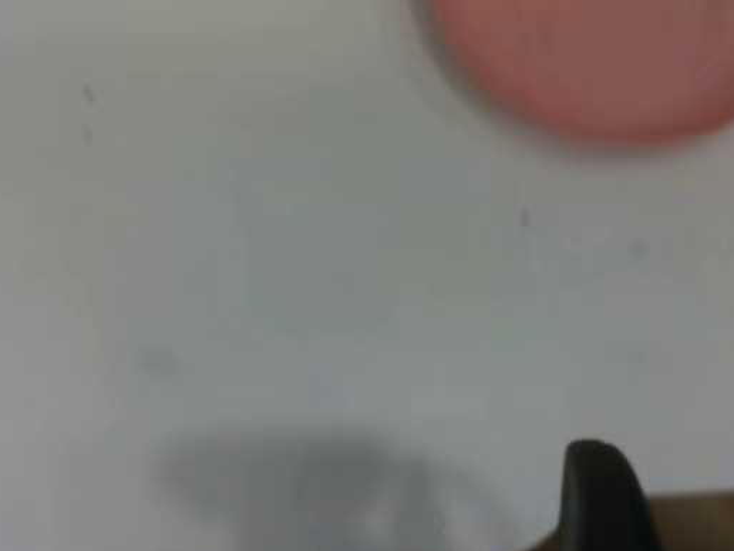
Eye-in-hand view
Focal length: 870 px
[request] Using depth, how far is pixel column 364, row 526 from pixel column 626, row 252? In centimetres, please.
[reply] It's about 17.7 cm.
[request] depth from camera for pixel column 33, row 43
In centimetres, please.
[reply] Roughly 41.9 cm from the viewpoint.
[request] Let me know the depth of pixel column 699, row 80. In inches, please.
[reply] 16.8 in from the camera.
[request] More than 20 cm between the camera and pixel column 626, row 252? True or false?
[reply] true
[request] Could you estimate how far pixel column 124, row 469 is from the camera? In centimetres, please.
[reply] About 38.4 cm.
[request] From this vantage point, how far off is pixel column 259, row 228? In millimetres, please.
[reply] It's roughly 407 mm from the lens.
